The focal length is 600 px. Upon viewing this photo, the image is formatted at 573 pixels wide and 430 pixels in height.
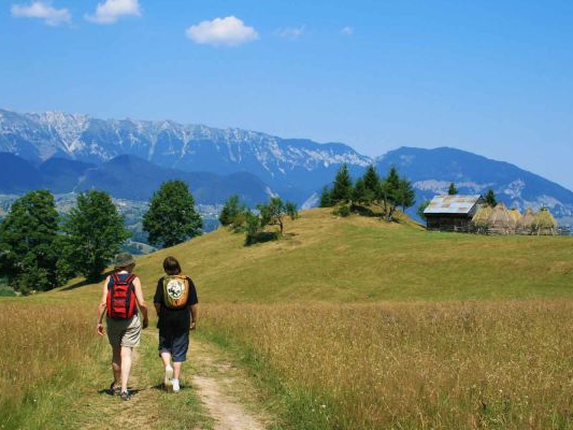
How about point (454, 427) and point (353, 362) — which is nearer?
point (454, 427)

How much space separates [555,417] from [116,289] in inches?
301

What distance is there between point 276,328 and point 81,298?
46489 millimetres

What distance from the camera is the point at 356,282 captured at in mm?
53994

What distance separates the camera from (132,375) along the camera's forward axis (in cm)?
1372

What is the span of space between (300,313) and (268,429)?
13.5 m

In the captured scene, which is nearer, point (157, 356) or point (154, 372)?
point (154, 372)

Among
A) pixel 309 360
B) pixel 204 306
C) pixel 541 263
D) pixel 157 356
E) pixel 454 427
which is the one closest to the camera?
pixel 454 427

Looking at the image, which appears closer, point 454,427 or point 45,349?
point 454,427

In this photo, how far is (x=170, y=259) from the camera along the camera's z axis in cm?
1214

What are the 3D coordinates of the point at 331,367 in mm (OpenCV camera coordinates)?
(833, 2821, 11255)

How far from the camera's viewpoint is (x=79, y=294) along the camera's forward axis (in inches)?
2566

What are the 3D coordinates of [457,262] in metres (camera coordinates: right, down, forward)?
(14.87, 4.18, 53.39)

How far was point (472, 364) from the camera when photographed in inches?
420

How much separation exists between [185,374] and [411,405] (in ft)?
21.7

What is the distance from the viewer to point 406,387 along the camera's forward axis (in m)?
9.07

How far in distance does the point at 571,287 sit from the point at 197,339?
1156 inches

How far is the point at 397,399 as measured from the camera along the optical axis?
344 inches

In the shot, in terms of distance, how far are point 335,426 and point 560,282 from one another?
125ft

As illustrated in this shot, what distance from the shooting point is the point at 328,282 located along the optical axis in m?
55.0

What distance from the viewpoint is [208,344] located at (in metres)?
19.3

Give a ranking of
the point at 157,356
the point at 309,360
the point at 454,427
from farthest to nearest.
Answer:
the point at 157,356
the point at 309,360
the point at 454,427

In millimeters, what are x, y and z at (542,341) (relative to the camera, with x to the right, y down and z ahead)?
(5456, 2701, 13162)
